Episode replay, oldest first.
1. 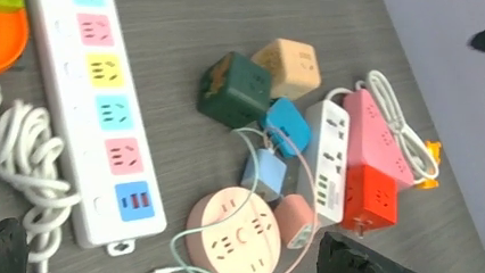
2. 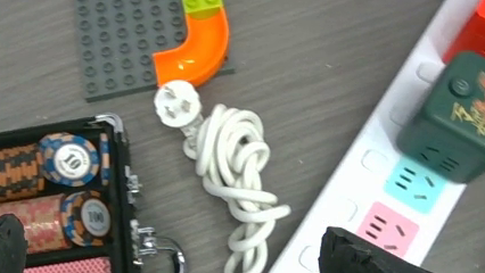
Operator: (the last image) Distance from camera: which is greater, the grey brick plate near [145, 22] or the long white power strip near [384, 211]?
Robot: the grey brick plate
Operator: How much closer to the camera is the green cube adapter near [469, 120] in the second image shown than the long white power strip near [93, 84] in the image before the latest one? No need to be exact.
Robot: 162 mm
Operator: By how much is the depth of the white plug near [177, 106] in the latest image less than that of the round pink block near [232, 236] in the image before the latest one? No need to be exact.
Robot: 128 mm
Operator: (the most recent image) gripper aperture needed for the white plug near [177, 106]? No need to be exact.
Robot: approximately 38 mm
